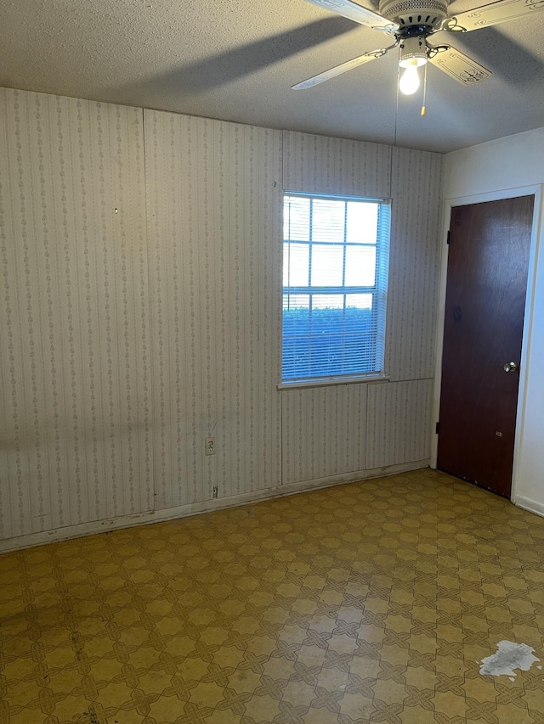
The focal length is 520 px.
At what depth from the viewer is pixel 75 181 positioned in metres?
2.90

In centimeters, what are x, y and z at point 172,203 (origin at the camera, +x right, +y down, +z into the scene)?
(-60, -97, 317)

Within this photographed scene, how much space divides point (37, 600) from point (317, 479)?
2.06 m

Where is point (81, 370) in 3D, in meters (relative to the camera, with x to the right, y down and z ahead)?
(-1.11, 0.05, 3.03)

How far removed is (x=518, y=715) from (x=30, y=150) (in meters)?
3.36

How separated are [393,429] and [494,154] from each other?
2.16 metres

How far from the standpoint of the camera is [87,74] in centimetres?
248

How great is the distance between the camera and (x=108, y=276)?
9.98 feet

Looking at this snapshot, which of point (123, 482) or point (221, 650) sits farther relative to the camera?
point (123, 482)

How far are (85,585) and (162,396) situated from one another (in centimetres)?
115

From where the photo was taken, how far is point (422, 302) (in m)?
4.16

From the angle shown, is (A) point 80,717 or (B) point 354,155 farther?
(B) point 354,155

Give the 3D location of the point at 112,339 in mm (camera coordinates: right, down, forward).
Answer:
(-950, -132, 3098)

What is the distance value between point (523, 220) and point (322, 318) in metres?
1.50

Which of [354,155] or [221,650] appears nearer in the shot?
[221,650]

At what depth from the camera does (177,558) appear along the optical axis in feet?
9.54

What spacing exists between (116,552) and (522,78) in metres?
3.24

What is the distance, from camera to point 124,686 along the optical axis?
1984mm

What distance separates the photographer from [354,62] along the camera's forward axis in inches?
70.0

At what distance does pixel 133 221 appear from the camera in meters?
3.07

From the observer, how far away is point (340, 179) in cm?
370

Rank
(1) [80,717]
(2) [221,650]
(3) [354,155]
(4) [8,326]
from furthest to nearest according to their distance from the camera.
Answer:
(3) [354,155]
(4) [8,326]
(2) [221,650]
(1) [80,717]

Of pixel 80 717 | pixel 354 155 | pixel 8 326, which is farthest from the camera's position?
pixel 354 155
